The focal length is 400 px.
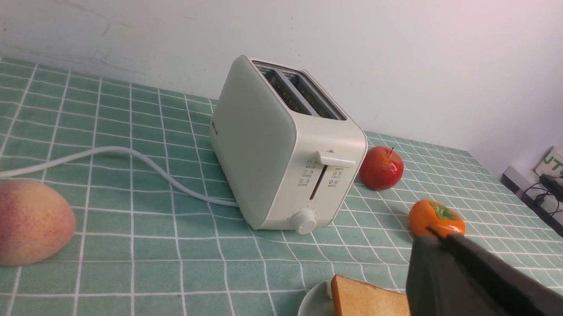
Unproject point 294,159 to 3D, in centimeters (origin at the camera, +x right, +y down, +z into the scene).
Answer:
(1.2, -0.4, 44.2)

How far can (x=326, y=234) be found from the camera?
56.5 centimetres

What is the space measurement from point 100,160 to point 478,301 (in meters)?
0.493

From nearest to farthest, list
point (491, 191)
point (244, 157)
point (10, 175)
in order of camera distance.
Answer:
point (10, 175), point (244, 157), point (491, 191)

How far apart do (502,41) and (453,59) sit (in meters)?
0.120

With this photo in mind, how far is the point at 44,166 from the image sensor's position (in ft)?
1.436

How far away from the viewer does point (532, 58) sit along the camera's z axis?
0.976 metres

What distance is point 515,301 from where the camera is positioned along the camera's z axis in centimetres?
8.3

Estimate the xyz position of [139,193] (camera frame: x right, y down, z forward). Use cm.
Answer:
(-17.3, 3.7, 47.8)

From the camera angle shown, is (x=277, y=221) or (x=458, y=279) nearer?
(x=458, y=279)

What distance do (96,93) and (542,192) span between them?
3.976 ft

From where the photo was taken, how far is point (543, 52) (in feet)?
3.192

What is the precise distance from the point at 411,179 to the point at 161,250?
1.908ft

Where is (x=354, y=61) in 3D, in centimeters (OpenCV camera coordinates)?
(14.9, -21.7, 84.4)

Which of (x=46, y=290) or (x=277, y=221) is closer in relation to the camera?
(x=46, y=290)

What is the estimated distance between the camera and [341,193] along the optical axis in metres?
0.514

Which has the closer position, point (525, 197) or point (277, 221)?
point (277, 221)

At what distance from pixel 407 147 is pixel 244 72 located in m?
0.593

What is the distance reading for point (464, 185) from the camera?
3.103 ft

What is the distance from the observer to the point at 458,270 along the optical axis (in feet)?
0.312

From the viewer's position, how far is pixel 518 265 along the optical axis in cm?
72.9

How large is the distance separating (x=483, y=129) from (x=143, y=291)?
101.7cm

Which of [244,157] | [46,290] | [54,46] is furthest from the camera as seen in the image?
[54,46]
